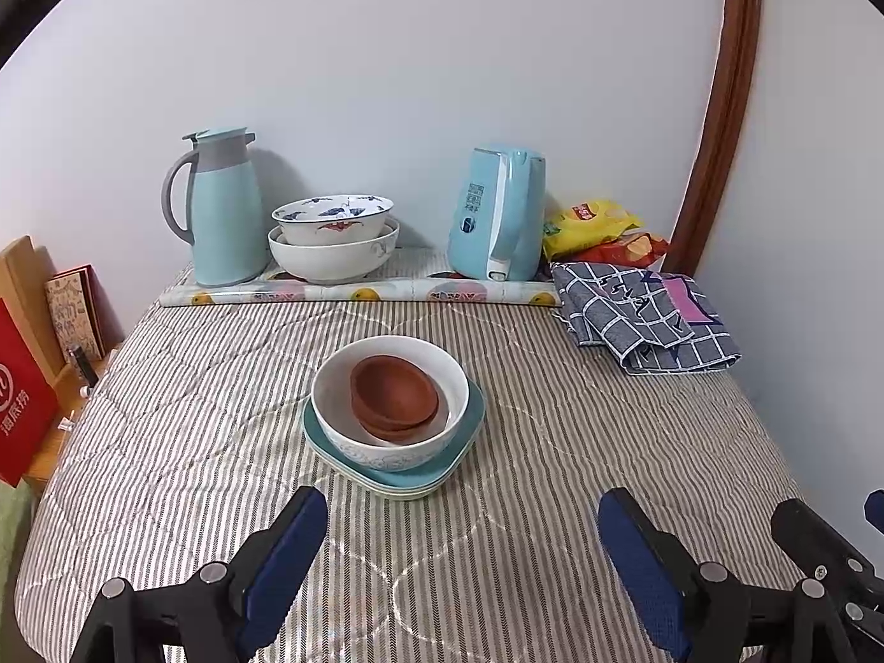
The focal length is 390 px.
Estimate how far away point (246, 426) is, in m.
0.34
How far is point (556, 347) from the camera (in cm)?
48.8
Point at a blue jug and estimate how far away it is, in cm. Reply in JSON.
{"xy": [224, 205], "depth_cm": 43.2}
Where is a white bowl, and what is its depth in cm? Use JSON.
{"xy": [342, 418], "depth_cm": 28.9}
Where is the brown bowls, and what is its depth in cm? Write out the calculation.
Pixel: (393, 390)
Edges: (353, 369), (427, 426)
Size in pixels = √((427 - 353)² + (426 - 369)²) = 93 px
Actual size ≈ 7.4 cm
Distance from the camera = focal length · actual size / size in pixels = 390 · 7.4 / 93 = 31.0 cm
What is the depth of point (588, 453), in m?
0.37
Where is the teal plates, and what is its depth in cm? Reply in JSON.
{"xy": [439, 465], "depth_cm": 29.1}
